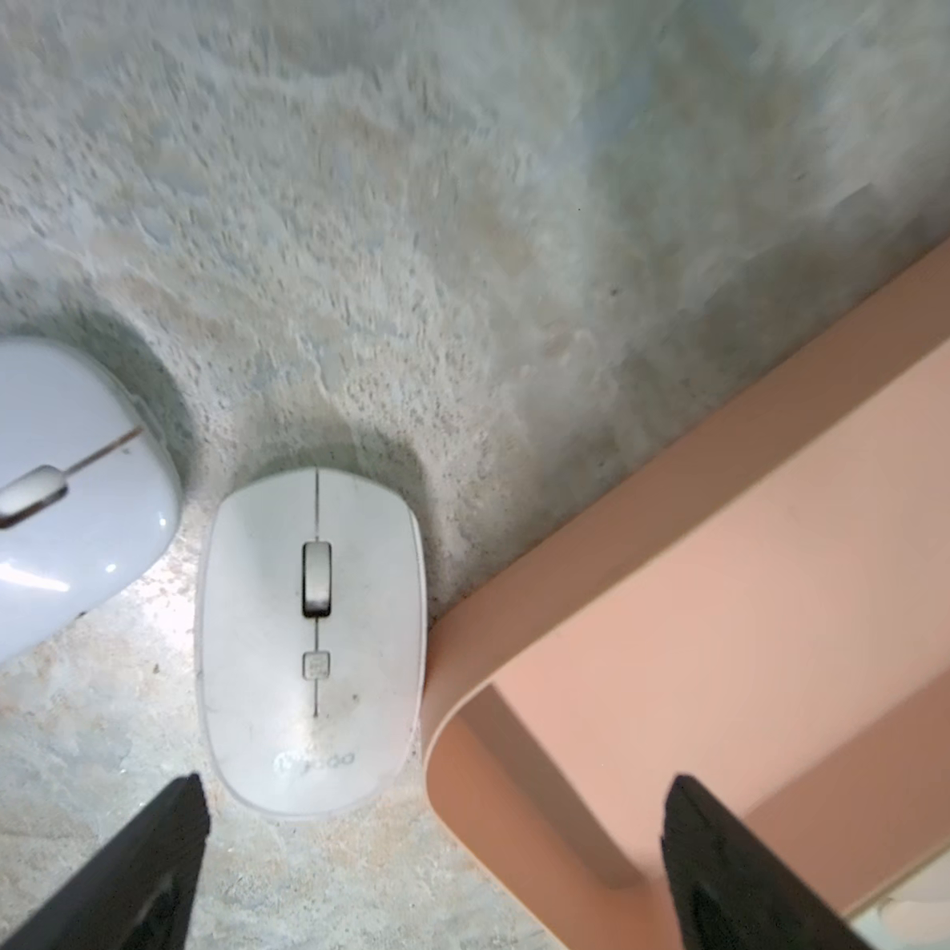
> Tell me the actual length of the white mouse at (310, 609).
8.9 cm.
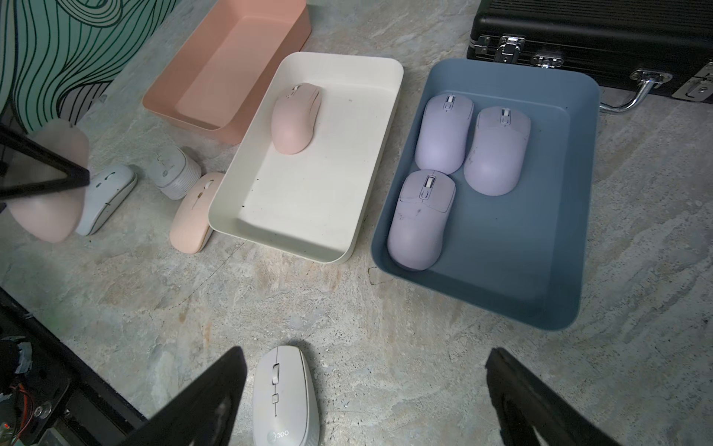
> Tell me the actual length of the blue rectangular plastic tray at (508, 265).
27.1 cm.
